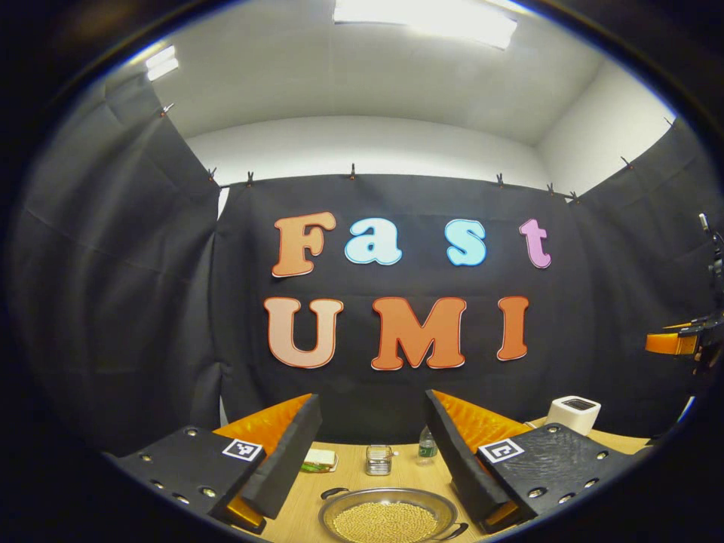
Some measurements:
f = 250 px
Using depth, how far is the point at column 289, row 104 from the point at column 483, row 243? No need to be exact.
It comes to 211 cm.
Does the point at column 289, row 104 lie beyond 100 cm of the camera?
Yes
Give me the direct distance from the point at column 443, row 148 to the point at column 384, row 147. No need to be exact.
About 52 cm apart.
The point at column 443, row 148: more than 80 cm from the lens or not?
Yes
Tell me if the point at column 423, row 134 is nearer to the camera than 100 cm.
No
The point at column 384, row 147 is less than 100 cm from camera, true?
No
